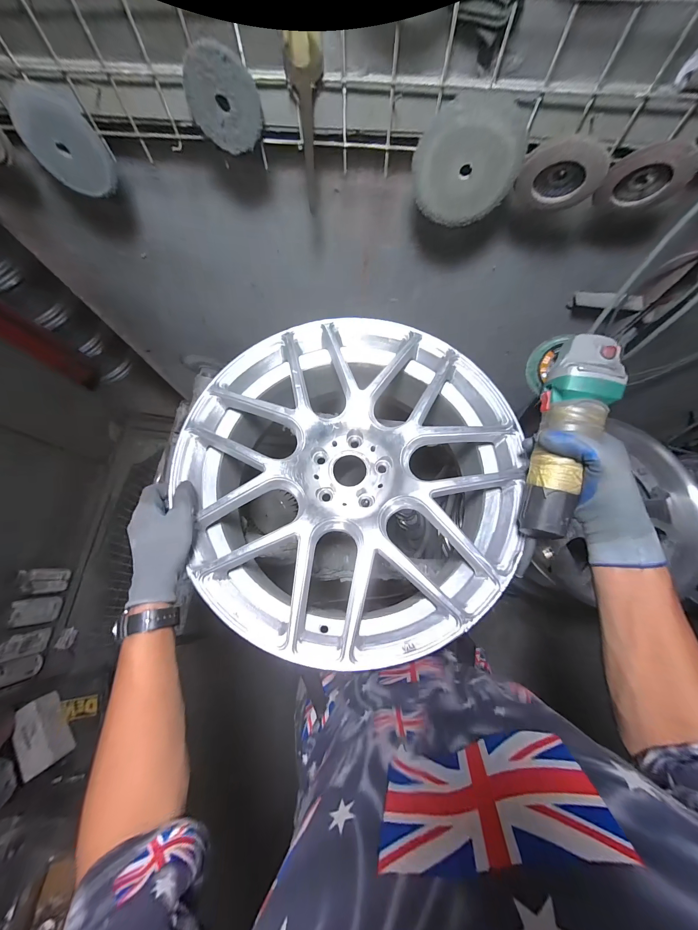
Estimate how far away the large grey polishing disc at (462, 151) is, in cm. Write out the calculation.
Edges: (467, 91), (467, 225)
Actual span ≈ 16.9 cm
Span in pixels = 225 − 91 = 134 px
Focal length ≈ 300 px
Depth = focal length × actual span ÷ span in pixels = 300 × 16.9 ÷ 134 = 37.8 cm
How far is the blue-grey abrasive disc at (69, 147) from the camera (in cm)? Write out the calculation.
Edges: (21, 81), (103, 197)
Actual span ≈ 19.1 cm
Span in pixels = √((103 − 21)² + (197 − 81)²) = 142 px
Depth = focal length × actual span ÷ span in pixels = 300 × 19.1 ÷ 142 = 40.4 cm
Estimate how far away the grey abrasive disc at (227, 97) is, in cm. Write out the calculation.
Edges: (203, 38), (241, 155)
Actual span ≈ 14.2 cm
Span in pixels = √((241 − 203)² + (155 − 38)²) = 123 px
Depth = focal length × actual span ÷ span in pixels = 300 × 14.2 ÷ 123 = 34.6 cm
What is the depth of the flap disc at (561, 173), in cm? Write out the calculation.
Edges: (519, 173), (607, 173)
Actual span ≈ 11.0 cm
Span in pixels = 607 − 519 = 88 px
Depth = focal length × actual span ÷ span in pixels = 300 × 11.0 ÷ 88 = 37.5 cm
